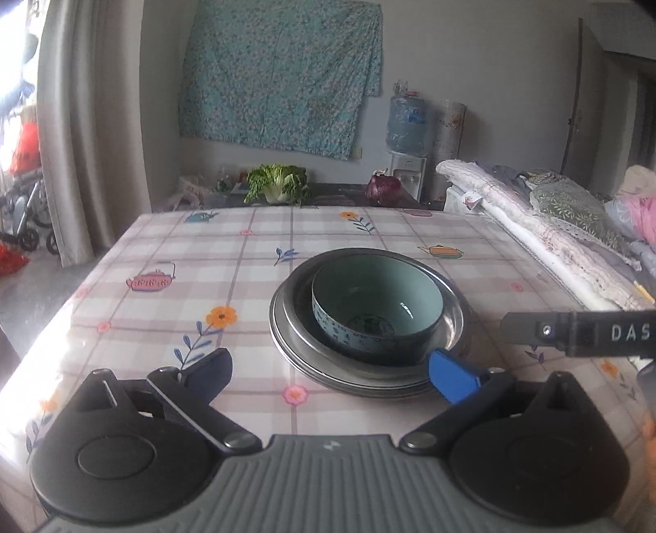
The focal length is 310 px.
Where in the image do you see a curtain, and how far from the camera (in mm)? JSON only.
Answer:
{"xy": [90, 123], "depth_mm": 1002}

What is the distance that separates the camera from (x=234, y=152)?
6.389ft

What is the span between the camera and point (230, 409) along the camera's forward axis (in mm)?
227

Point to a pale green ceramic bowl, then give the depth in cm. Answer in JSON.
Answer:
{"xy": [376, 308], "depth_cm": 30.4}

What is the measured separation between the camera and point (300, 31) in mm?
1531

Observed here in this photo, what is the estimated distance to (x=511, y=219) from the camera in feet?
1.984

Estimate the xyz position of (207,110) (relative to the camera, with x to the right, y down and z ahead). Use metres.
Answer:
(-0.835, -1.150, 1.728)

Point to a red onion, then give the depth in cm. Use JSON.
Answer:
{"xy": [383, 189], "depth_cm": 73.9}

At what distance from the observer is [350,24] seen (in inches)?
60.30

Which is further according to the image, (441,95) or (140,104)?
(441,95)

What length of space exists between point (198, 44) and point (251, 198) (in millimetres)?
1722

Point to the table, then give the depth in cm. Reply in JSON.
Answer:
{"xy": [184, 254], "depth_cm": 42.8}

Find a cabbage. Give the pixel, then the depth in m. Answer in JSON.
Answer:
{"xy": [279, 185], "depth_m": 0.718}

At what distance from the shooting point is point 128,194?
4.719ft

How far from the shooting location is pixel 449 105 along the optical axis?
5.828 feet

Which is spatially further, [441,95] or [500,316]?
[441,95]

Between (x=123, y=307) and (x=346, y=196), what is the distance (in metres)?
0.665

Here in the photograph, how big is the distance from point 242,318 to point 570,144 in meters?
2.810

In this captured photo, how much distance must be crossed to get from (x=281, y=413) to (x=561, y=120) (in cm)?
296.5

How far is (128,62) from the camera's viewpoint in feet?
3.375

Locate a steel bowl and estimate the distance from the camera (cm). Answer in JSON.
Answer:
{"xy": [450, 324], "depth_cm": 26.5}

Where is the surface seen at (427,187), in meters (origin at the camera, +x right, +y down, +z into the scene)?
(0.707, -0.668, 2.083)

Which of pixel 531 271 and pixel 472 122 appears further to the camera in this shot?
pixel 472 122
